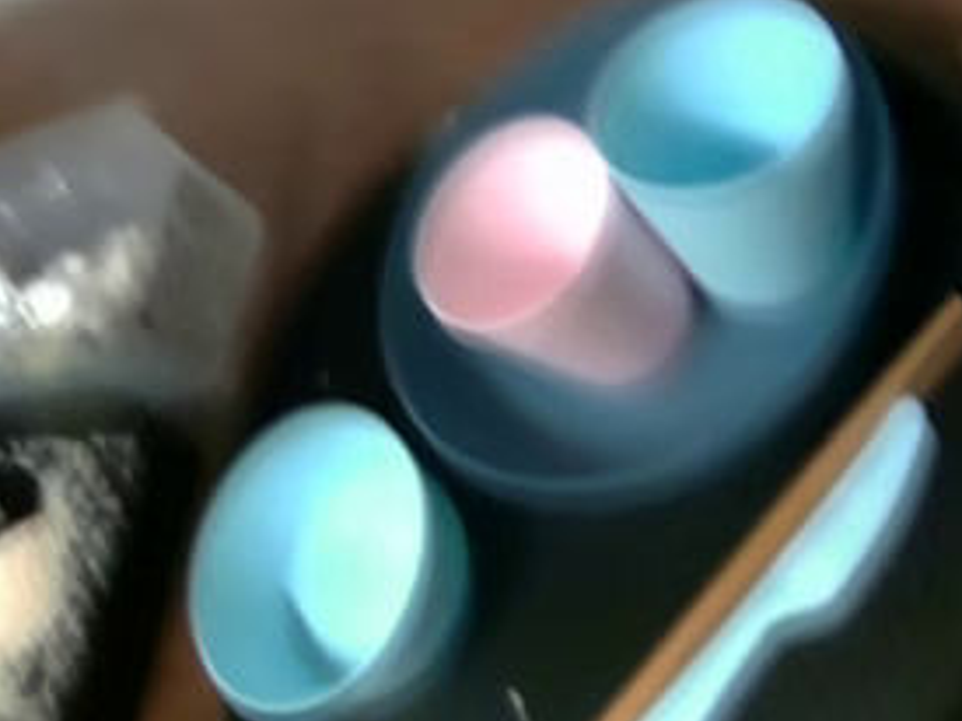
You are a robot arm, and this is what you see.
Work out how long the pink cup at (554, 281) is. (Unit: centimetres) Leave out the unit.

9.8

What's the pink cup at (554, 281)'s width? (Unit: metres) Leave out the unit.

0.067

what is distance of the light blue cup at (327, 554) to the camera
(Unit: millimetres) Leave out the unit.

488

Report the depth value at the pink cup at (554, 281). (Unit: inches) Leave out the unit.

15.0

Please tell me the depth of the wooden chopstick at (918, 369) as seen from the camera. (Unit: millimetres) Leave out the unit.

359

